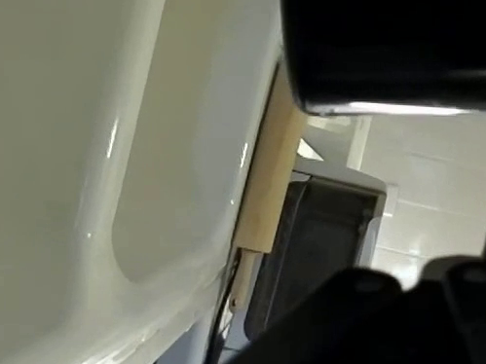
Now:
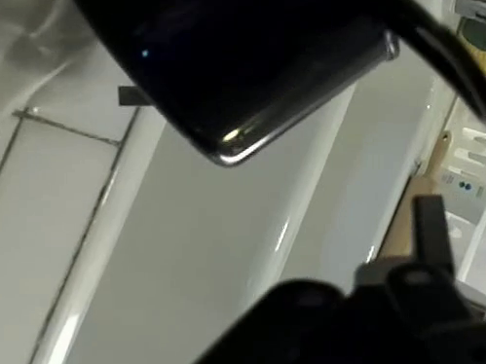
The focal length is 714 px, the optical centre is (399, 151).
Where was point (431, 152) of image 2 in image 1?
hidden
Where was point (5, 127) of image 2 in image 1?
out of view
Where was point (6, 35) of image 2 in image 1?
out of view
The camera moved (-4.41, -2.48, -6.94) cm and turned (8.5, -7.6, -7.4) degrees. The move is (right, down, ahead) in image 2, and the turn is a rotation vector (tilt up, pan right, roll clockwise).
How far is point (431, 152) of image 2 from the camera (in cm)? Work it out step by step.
Same point in image 1: hidden, so can't triangulate
Depth by eye: about 113.6 cm
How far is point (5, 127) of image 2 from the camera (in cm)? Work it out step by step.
Same point in image 1: out of view, so can't triangulate
Depth by eye: about 20.6 cm
